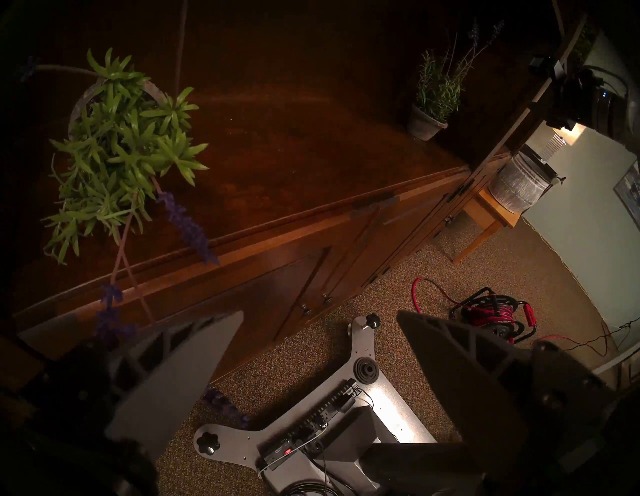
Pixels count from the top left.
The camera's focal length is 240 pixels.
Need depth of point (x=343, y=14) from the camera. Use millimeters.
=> Somewhere near 374 millimeters.
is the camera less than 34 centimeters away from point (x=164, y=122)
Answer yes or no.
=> yes
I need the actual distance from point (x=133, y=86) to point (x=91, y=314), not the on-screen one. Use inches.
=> I get 6.7 inches.
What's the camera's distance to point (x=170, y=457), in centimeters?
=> Somewhere near 58.6 centimeters.
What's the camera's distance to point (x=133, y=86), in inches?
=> Approximately 5.4 inches.
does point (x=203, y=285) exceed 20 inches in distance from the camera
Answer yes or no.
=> no
